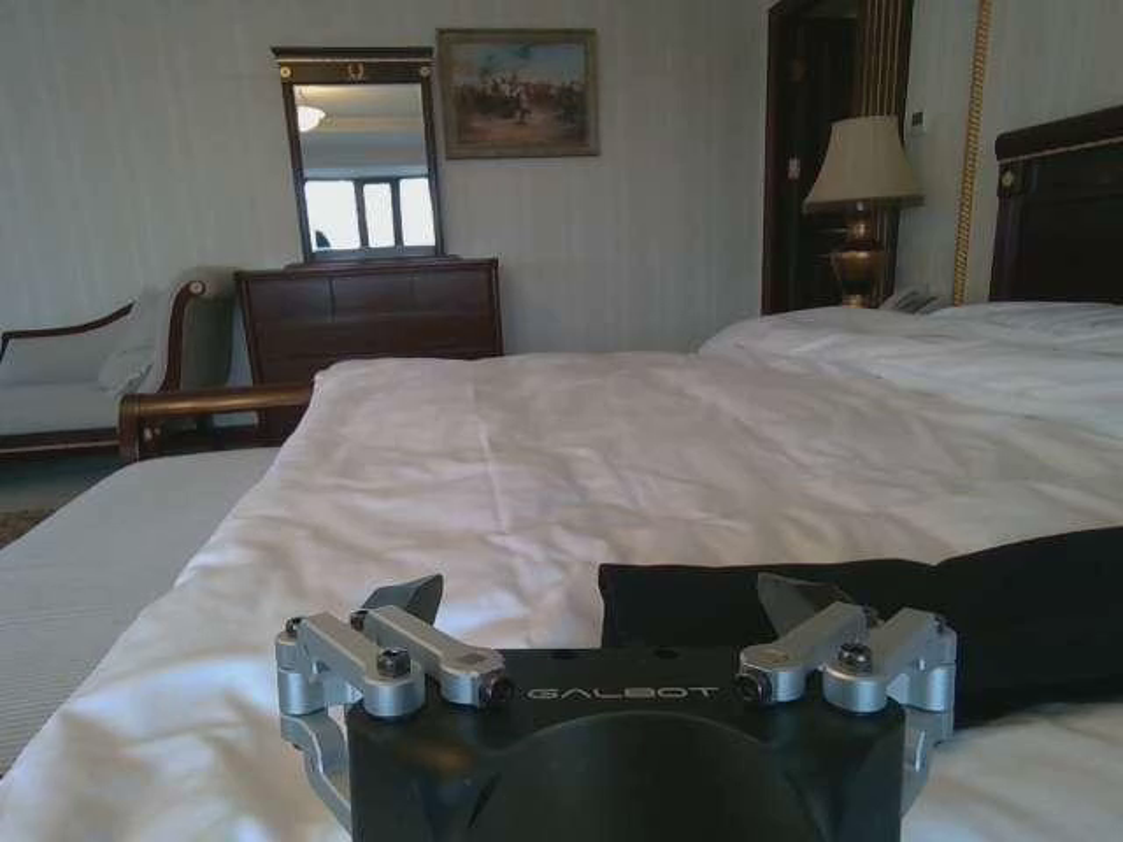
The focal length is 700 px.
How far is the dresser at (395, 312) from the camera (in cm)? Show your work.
Physical size ≈ 112.3 cm
Edge pixels: (245, 330), (496, 300)
Size in pixels = √((496 - 245)² + (330 - 300)²) = 253 px
Depth = focal length × physical size / size in pixels = 700 × 112.3 / 253 = 310.7 cm
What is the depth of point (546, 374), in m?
1.435
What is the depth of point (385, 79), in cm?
334.1
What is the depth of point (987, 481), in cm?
72.2
